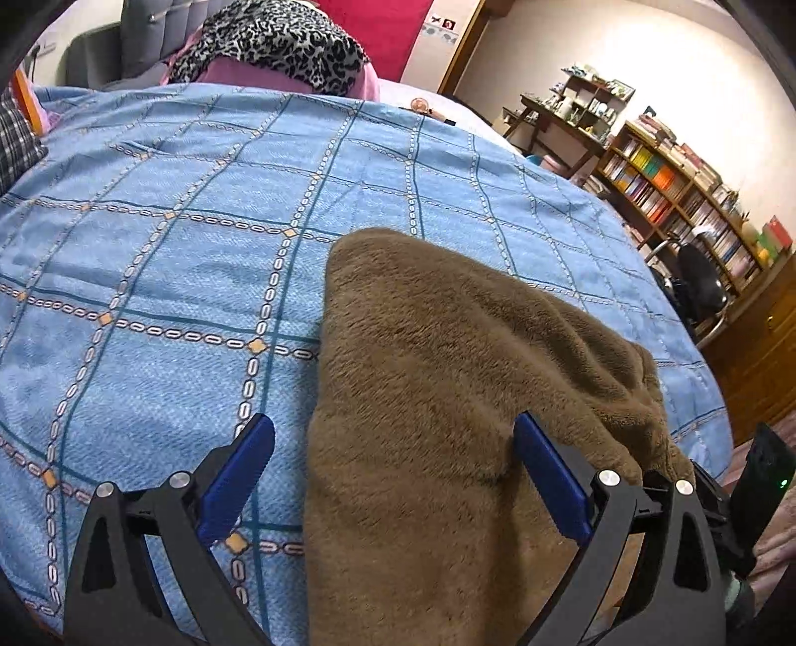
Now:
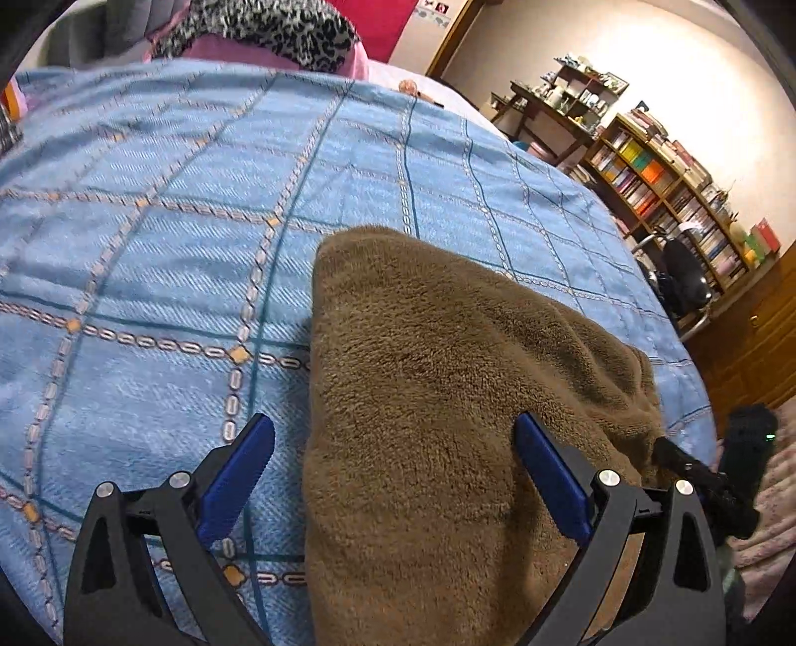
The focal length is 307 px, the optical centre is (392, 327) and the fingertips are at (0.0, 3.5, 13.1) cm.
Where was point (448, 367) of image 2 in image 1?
[438, 340]
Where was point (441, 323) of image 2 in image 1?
[432, 304]
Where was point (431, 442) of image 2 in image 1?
[419, 401]
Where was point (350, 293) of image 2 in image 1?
[356, 282]
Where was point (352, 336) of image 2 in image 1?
[355, 314]
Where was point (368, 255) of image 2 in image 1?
[372, 250]
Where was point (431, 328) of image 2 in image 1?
[423, 308]
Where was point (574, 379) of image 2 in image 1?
[567, 366]
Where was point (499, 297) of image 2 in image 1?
[488, 286]
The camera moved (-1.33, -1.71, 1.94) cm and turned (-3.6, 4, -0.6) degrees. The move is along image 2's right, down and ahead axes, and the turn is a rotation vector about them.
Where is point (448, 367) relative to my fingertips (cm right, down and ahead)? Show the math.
In image 1: (438, 340)
Lens distortion: small
With the camera's turn undone = (438, 340) rotated by (3.6, -4, 0.6) degrees = (416, 321)
Disparity in y = 321 − 367 = -46 px
Pixels from centre = 321 − 327 = -6 px
Depth = (focal length × move down − pixels from centre × move ahead) ÷ disparity = (307 × (-1.71) − (-6) × 1.94) ÷ (-46) = (-524.97 − (-11.64)) ÷ (-46) = -513.33 ÷ (-46) = 11.2 cm
Right of the camera = (x − centre x) × depth ÷ focal length = (448 − 392) × 11.2 ÷ 307 = 2.0 cm
Down from the camera = (y − centre y) × depth ÷ focal length = (367 − 327) × 11.2 ÷ 307 = 1.5 cm
Offset = (right, down, depth) − fingertips = (2.0, 1.5, 11.2) − (0.0, 3.5, 13.1) = (2.0, -2.0, -1.9) cm
Would closing now pinch that exact spot? no
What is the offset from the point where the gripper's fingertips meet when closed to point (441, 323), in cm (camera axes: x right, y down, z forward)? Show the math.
In image 1: (432, 304)
Lens distortion: small
With the camera's turn undone = (432, 304) rotated by (3.6, -4, 0.6) degrees = (411, 285)
Disparity in y = 285 − 323 = -38 px
Pixels from centre = 285 − 327 = -42 px
Depth = (focal length × move down − pixels from centre × move ahead) ÷ disparity = (307 × (-1.71) − (-42) × 1.94) ÷ (-38) = (-524.97 − (-81.48)) ÷ (-38) = -443.49 ÷ (-38) = 11.7 cm
Right of the camera = (x − centre x) × depth ÷ focal length = (441 − 392) × 11.7 ÷ 307 = 1.9 cm
Down from the camera = (y − centre y) × depth ÷ focal length = (323 − 327) × 11.7 ÷ 307 = -0.2 cm
Offset = (right, down, depth) − fingertips = (1.9, -0.2, 11.7) − (0.0, 3.5, 13.1) = (1.9, -3.7, -1.4) cm
Would closing now pinch that exact spot? no
